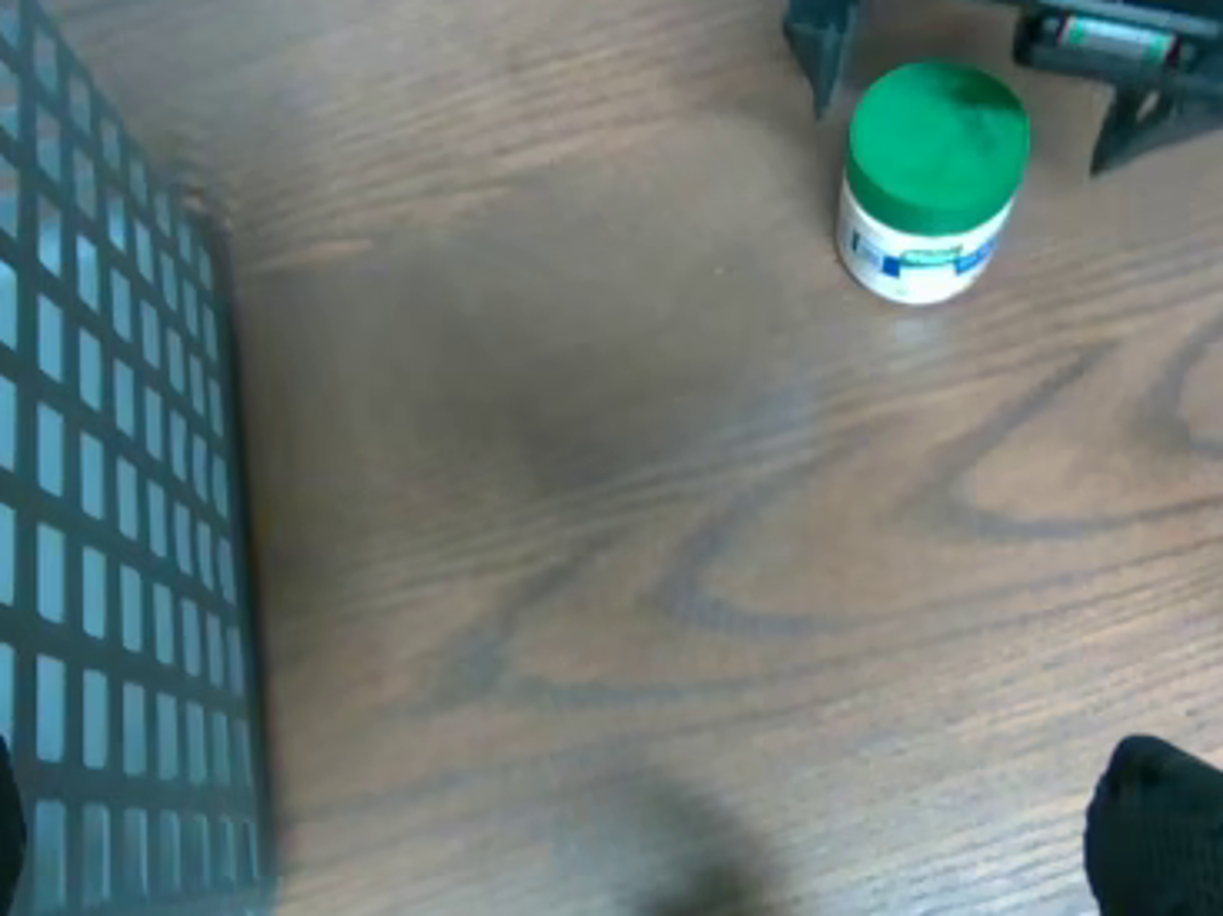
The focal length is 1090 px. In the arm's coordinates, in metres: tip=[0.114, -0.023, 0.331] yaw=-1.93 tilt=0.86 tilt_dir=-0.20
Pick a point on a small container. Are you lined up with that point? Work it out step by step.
Small container: pixel (938, 138)
Where the gripper would land if lowered vertically: (713, 847)
Error right in the picture ≈ 0.097 m
Error up in the picture ≈ 0.242 m
Picture right, in the arm's axes = (cos(yaw), sin(yaw)) = (cos(-1.93), sin(-1.93)) = (-0.352, -0.936)
Picture up, in the arm's axes = (-sin(yaw), cos(yaw)) = (0.936, -0.352)
Move = error right × picture right + error up × picture up = 0.097 × (-0.352, -0.936) + 0.242 × (0.936, -0.352) = (0.192, -0.176) m
New position = tip + move = (0.114, -0.023) + (0.192, -0.176) = (0.306, -0.199) m
Distance to move = √(0.192² + (-0.176)²) = 0.260 m
Lined up (within 0.02 m)? 0.260 ≥ 0.02, so no
